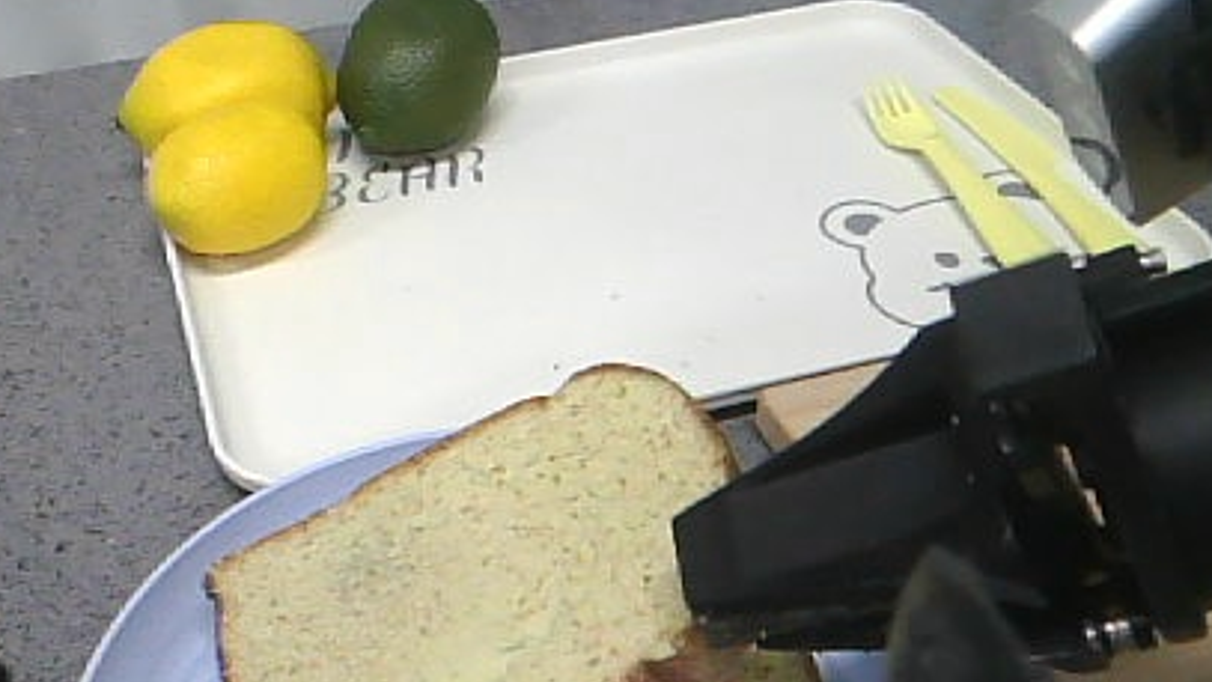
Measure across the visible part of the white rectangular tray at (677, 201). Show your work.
Physical span ≈ 31.0 cm
Opposite edges: (183, 308), (928, 173)
Span in the image = √((928 - 183)² + (308 - 173)²) = 757 px
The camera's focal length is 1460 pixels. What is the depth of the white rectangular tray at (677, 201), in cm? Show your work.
Distance = focal length × physical span / span in the image = 1460 × 31.0 / 757 = 59.8 cm
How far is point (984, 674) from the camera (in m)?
0.09
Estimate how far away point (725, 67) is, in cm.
69.4
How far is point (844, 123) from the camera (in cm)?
64.9
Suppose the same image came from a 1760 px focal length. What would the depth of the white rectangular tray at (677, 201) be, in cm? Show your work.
Distance = focal length × physical span / span in the image = 1760 × 31.0 / 757 = 72.1 cm
